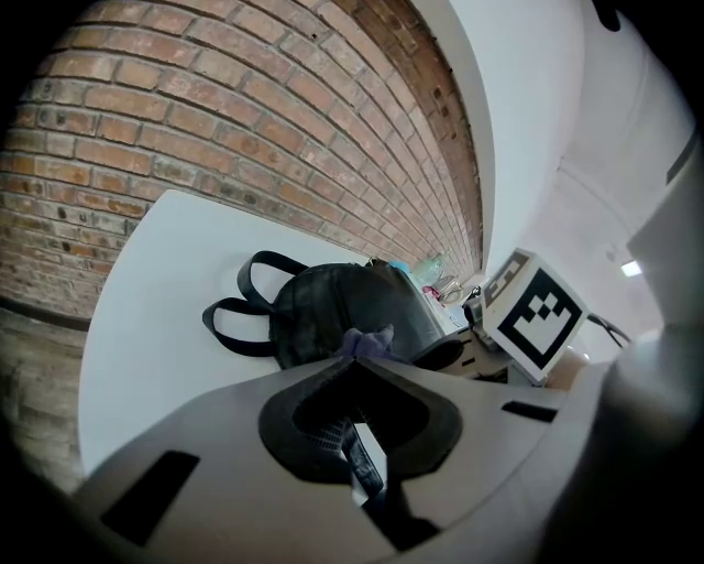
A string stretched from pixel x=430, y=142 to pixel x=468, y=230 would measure 94.1 cm.
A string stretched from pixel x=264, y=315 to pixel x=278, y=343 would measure 6.0 cm.
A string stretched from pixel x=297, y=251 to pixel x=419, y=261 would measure 92.3 cm.
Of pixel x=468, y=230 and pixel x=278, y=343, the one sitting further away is pixel x=468, y=230.
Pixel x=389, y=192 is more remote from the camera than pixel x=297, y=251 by 13.4 cm.
